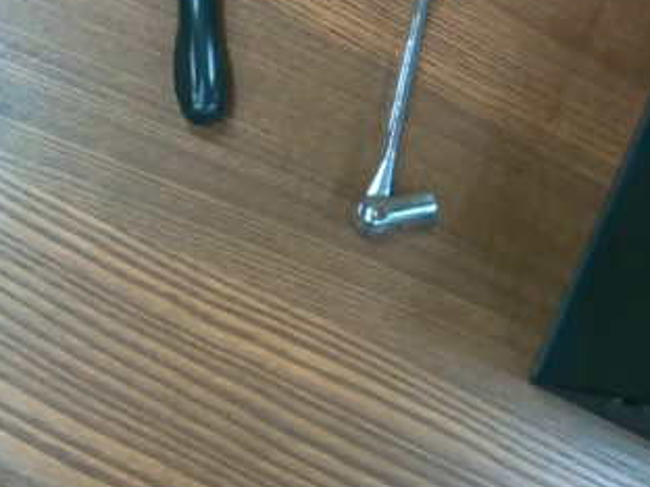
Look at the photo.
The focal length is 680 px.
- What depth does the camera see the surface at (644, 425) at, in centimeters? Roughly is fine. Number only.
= 31
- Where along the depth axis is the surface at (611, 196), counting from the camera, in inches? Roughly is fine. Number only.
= 14
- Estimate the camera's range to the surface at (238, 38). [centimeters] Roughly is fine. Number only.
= 30
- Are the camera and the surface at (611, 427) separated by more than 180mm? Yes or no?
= yes
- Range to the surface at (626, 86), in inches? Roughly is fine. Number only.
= 14
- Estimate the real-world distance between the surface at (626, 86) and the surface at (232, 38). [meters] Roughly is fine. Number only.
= 0.19
